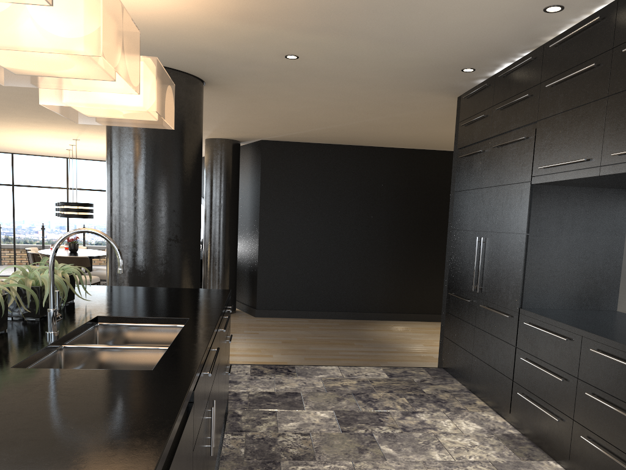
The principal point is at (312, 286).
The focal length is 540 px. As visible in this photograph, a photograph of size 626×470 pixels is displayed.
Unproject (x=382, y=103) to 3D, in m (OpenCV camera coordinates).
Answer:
(0.69, -1.82, 5.35)

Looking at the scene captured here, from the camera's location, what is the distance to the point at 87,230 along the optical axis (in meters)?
2.03

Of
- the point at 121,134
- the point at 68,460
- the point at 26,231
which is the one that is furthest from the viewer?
the point at 26,231

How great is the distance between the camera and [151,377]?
1605mm

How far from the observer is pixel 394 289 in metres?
8.68

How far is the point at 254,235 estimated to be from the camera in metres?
8.52

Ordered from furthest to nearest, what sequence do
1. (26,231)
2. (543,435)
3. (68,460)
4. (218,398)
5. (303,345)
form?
(26,231), (303,345), (543,435), (218,398), (68,460)

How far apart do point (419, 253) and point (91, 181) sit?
8247 mm

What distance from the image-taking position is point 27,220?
40.0 feet

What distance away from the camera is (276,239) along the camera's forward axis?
8.40 m

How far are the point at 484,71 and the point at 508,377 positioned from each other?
2.30m

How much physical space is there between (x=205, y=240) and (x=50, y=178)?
5.95 m

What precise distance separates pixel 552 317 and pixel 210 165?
246 inches

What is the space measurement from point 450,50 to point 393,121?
264cm

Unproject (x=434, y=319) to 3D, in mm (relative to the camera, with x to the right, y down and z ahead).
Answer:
(1975, 526, 8781)

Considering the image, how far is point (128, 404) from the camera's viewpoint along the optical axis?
54.0 inches

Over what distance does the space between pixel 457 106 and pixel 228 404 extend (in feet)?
10.9

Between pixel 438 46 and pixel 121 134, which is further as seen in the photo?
pixel 121 134

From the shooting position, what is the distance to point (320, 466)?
9.68ft

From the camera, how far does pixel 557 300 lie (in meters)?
3.63

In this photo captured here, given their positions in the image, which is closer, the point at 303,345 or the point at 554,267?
the point at 554,267

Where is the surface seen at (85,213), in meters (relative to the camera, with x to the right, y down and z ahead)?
(-3.88, -1.25, 9.22)

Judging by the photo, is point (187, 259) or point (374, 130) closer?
point (187, 259)
